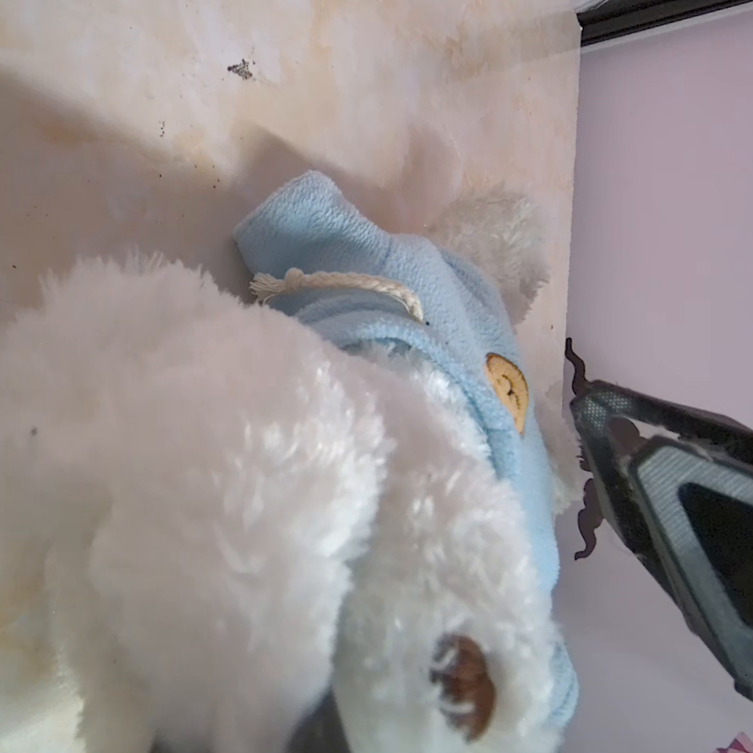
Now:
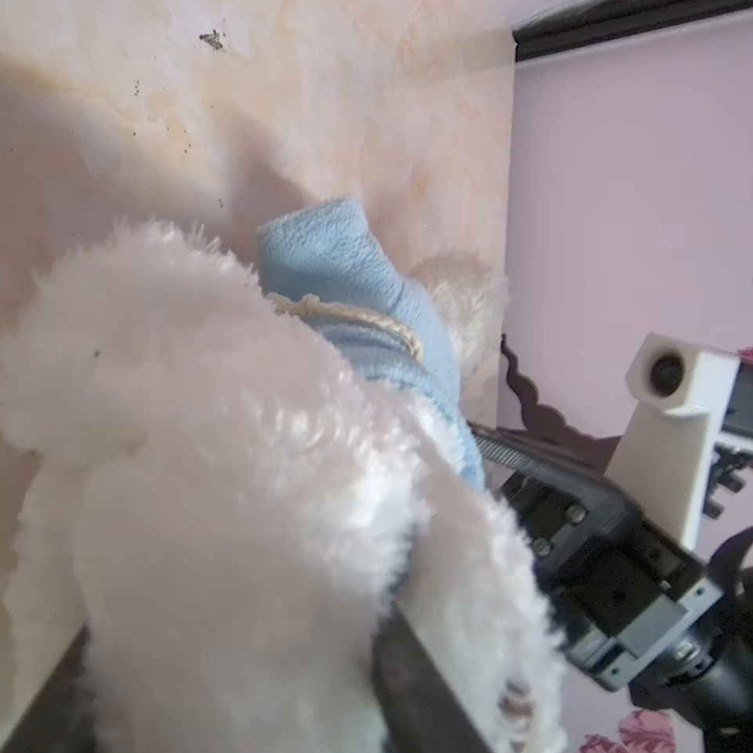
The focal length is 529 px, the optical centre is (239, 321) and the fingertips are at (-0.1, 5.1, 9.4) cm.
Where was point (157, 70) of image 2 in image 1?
[184, 108]
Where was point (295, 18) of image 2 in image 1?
[330, 35]
